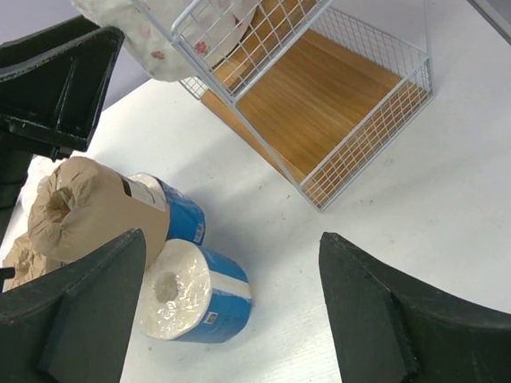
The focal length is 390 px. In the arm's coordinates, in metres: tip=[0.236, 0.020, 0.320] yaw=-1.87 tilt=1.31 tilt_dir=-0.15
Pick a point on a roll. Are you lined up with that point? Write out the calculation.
Roll: at (195, 297)
Spot straight below the gripper: (378, 310)
Offset right in the image ≈ -0.165 m
Offset up in the image ≈ 0.012 m
Image right, in the arm's axes = (cos(yaw), sin(yaw)) = (cos(-1.87), sin(-1.87)) = (-0.295, -0.956)
Image up, in the arm's axes = (-sin(yaw), cos(yaw)) = (0.956, -0.295)
Move = offset right * image right + offset up * image up = -0.165 * (-0.295, -0.956) + 0.012 * (0.956, -0.295) = (0.060, 0.154) m
Goal = tip + move = (0.236, 0.020) + (0.060, 0.154) = (0.296, 0.174) m
Length of the move = sqrt(0.060^2 + 0.154^2) = 0.165 m
Lined up (within 0.02 m)? 0.165 >= 0.02, so no
